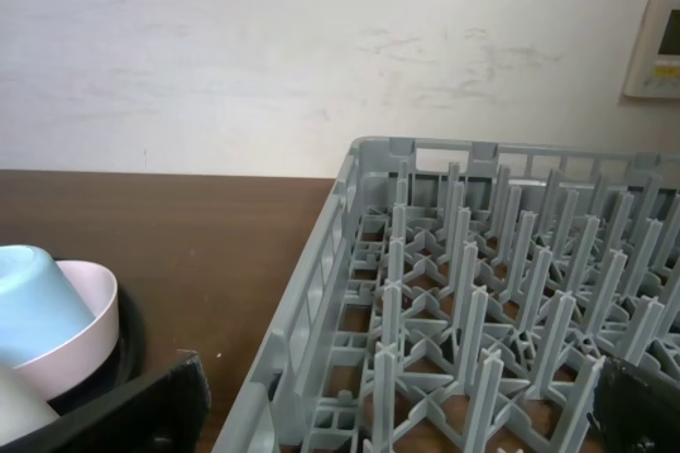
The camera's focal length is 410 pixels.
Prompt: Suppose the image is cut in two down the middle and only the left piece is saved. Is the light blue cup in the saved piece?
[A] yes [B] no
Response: [A] yes

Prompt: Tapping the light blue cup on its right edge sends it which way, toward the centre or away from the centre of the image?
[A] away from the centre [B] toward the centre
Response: [A] away from the centre

